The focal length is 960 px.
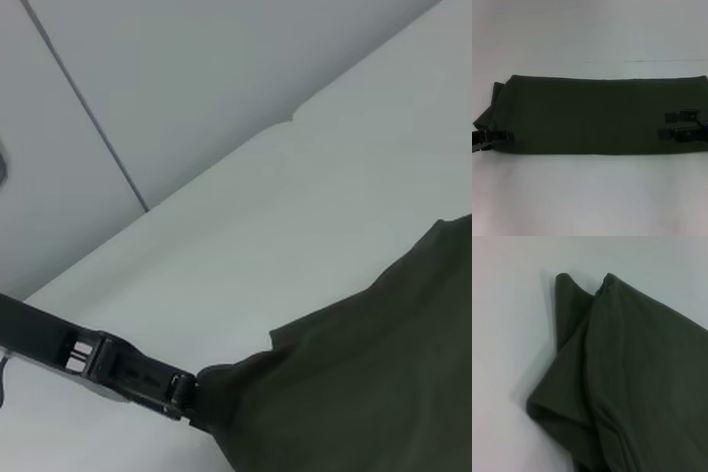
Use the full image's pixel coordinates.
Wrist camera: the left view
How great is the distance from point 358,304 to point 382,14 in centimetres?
48.4

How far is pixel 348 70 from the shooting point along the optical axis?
943 mm

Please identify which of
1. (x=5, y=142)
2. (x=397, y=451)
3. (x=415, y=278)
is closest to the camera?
(x=397, y=451)

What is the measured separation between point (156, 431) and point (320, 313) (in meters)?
0.123

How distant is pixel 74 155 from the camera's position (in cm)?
85.9

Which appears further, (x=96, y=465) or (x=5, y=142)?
(x=5, y=142)

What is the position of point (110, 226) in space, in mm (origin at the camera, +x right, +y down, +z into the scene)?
(-117, -9, 894)

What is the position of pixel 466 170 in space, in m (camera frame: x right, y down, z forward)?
(0.155, -0.044, 0.667)

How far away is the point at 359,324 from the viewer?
54.6 cm

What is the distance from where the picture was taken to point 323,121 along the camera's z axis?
864 millimetres

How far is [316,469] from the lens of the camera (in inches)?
18.90

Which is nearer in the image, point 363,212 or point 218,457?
point 218,457

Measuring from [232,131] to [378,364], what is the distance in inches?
17.66

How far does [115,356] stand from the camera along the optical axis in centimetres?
46.4

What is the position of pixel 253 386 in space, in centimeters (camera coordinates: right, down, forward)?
(1.0, 8.6, 55.2)

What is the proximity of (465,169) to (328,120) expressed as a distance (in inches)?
8.46

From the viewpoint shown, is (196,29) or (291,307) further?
(196,29)

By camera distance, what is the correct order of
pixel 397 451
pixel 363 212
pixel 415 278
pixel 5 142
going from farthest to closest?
pixel 5 142
pixel 363 212
pixel 415 278
pixel 397 451

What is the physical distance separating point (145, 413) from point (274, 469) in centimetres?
13.5

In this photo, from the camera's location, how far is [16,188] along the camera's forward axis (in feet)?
2.765

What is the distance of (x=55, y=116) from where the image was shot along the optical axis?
2.755ft

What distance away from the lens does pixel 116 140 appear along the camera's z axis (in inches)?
34.40

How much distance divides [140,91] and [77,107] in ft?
0.203
